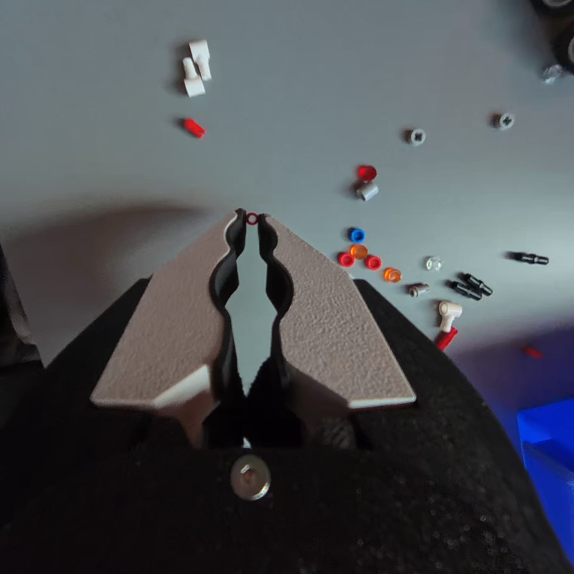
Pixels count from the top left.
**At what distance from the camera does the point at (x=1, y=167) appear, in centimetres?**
14.2

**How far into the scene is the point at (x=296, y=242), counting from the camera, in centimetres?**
11.2

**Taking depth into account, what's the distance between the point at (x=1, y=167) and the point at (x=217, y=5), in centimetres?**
13.2

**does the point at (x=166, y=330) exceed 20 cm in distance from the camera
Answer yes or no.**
no

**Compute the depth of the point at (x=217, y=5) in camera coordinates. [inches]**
5.6

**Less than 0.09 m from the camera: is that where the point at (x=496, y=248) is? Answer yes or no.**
no

